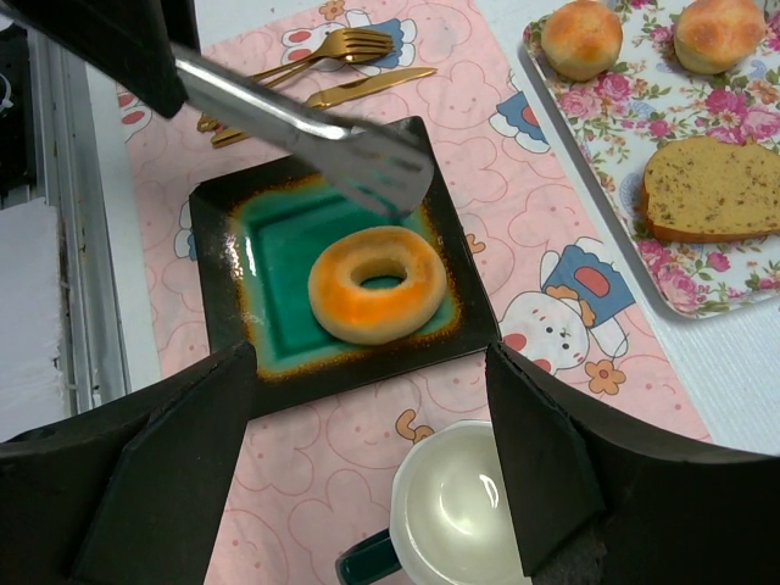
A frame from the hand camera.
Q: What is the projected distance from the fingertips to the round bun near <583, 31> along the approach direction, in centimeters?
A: 33.2 centimeters
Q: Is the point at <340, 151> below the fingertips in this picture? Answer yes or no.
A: no
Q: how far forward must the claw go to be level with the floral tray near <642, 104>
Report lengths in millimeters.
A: 299 millimeters
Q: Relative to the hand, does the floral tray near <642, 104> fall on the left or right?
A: right
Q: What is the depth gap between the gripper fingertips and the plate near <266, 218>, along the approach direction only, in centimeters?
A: 22.3 centimeters
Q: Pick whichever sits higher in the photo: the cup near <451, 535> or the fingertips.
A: the fingertips
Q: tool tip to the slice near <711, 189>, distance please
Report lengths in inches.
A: 12.6 inches
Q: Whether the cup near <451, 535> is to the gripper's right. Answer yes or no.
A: yes
